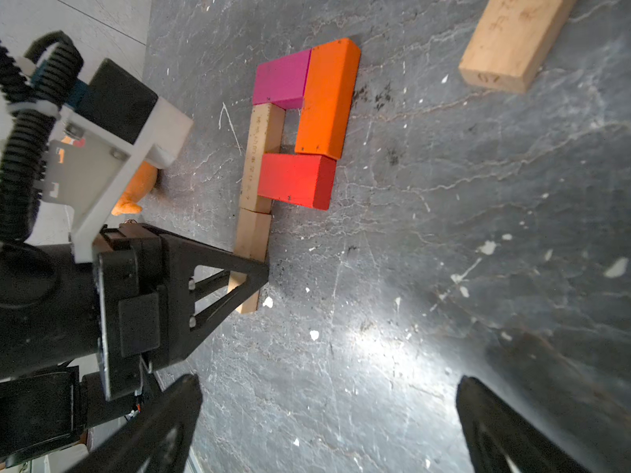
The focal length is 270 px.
left-right and up-down from the tool axis to the tan wooden block at pixel (518, 28) (m): 0.066 right, then 0.108 up
camera depth of the tan wooden block at pixel (518, 28) (m): 0.096
closest to fingertips between the magenta block at pixel (281, 74) and the red block at pixel (295, 176): red block
Fingers up or down in cam image for the orange block at pixel (334, 60): up
